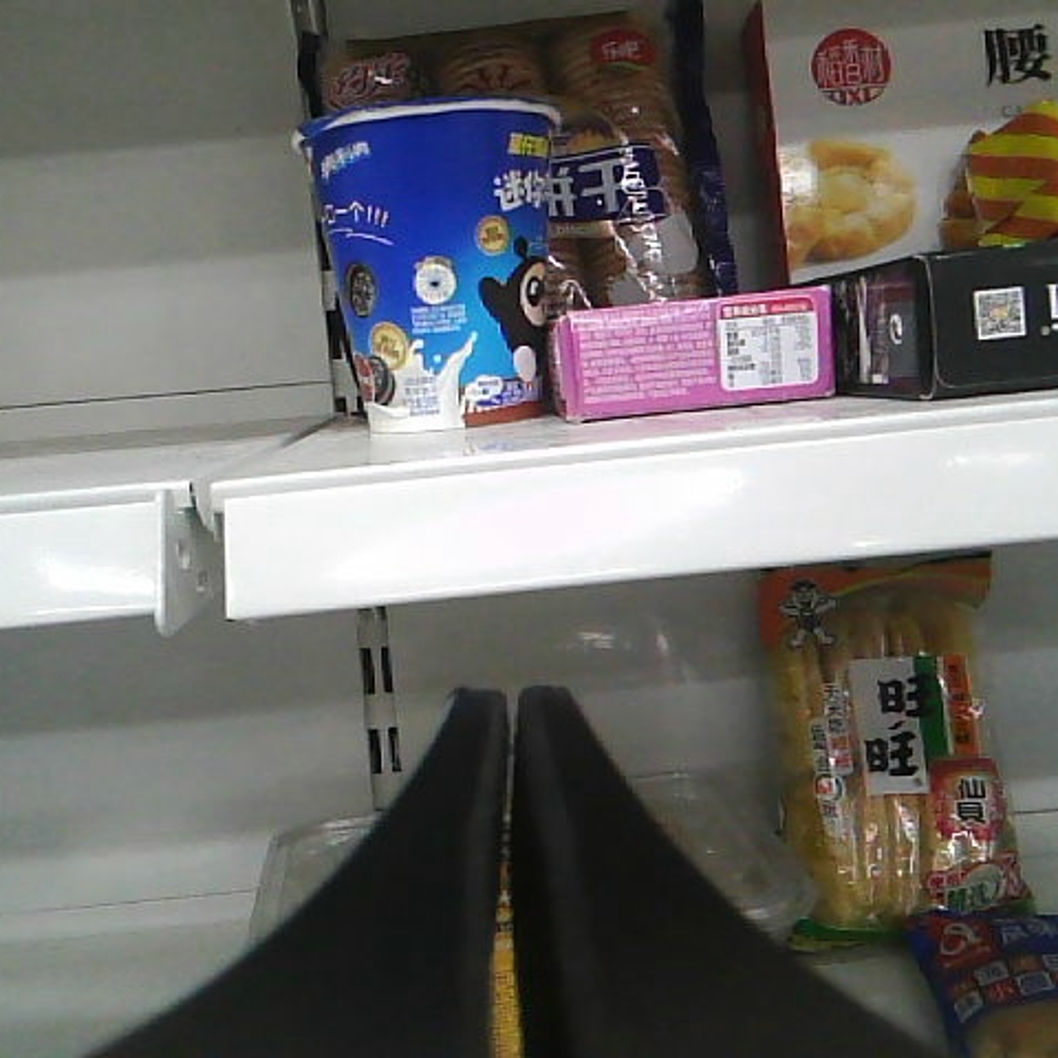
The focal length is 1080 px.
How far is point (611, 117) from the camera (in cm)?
52.1
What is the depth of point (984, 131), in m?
0.535
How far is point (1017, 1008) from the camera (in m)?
0.456
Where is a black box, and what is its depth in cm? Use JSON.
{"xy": [1052, 320], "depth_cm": 28.7}
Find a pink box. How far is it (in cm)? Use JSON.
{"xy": [691, 353], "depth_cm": 34.2}
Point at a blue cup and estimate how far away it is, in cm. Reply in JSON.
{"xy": [426, 252], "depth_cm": 36.8}
